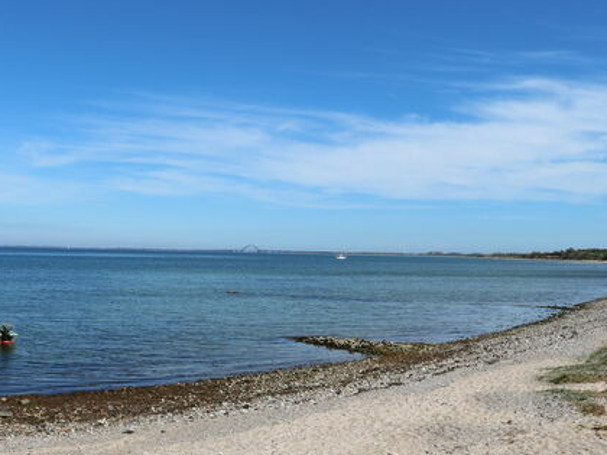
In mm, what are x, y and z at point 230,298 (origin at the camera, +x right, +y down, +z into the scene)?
(-8293, 8050, 76033)

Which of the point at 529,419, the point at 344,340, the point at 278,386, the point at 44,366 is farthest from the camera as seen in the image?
the point at 344,340

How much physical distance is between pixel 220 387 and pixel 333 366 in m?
7.38

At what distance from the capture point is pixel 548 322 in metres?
50.5

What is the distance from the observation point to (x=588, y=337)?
32.6 metres

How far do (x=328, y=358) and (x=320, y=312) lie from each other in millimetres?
24915

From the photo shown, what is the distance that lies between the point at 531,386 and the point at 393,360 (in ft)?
44.7

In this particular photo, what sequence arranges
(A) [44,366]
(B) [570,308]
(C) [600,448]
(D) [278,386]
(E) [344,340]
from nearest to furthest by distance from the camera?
1. (C) [600,448]
2. (D) [278,386]
3. (A) [44,366]
4. (E) [344,340]
5. (B) [570,308]

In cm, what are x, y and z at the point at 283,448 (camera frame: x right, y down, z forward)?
(-45, 507, 1544)

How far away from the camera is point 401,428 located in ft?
54.8

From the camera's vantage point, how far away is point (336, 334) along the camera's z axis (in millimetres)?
46890

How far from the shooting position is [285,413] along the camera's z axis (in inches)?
778

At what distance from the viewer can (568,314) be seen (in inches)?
2263

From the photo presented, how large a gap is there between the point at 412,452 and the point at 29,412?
14498 millimetres

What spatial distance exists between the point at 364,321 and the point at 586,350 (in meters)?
27.9

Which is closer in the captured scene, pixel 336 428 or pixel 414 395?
pixel 336 428

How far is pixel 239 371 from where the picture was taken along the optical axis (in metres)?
32.1

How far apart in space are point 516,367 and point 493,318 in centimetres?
3482

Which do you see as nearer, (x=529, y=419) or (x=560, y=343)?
(x=529, y=419)

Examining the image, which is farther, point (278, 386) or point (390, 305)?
point (390, 305)

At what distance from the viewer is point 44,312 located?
189ft

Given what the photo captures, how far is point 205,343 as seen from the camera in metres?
40.9

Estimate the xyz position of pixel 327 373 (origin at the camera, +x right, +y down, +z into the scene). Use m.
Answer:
(1.06, 6.62, 30.67)
